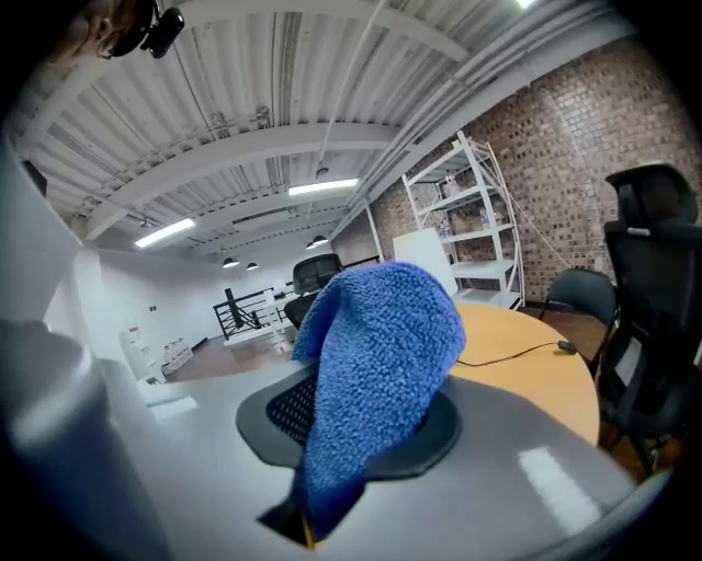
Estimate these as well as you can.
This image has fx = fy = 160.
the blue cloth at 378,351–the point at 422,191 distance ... 10 ft
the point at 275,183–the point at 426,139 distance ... 9 ft
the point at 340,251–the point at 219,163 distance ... 12 ft
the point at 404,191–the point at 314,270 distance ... 9 ft
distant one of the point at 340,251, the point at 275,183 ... the point at 340,251
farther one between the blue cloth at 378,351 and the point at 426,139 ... the point at 426,139
